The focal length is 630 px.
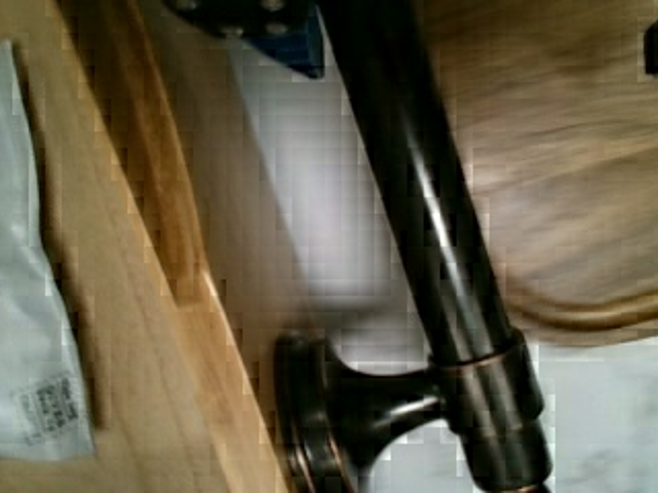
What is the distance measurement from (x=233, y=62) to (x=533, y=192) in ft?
0.390

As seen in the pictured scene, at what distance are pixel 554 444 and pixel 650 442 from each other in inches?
1.46

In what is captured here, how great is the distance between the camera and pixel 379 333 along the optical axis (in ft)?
0.815

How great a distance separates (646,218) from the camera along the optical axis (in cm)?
21.6

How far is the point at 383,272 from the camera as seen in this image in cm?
24.4

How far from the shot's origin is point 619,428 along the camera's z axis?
0.245 m

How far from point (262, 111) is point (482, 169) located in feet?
0.275

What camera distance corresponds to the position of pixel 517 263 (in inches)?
8.87

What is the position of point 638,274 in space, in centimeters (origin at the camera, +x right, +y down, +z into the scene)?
(10.9, 1.0, 22.0)

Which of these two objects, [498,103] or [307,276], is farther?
[307,276]

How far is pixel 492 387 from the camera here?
15.3cm

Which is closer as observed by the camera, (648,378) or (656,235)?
(656,235)

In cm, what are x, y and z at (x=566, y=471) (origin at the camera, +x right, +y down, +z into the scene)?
(9.5, 9.0, 25.0)

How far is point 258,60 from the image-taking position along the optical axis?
23.5 cm

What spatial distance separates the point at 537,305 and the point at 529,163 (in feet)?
0.169

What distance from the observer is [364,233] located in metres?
0.242

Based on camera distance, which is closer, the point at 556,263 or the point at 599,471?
the point at 556,263

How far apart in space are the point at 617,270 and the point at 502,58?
0.278ft

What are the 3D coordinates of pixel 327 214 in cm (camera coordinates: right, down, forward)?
(0.0, -1.2, 24.2)

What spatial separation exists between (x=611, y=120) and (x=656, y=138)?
17 mm

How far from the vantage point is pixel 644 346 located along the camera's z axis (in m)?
0.238
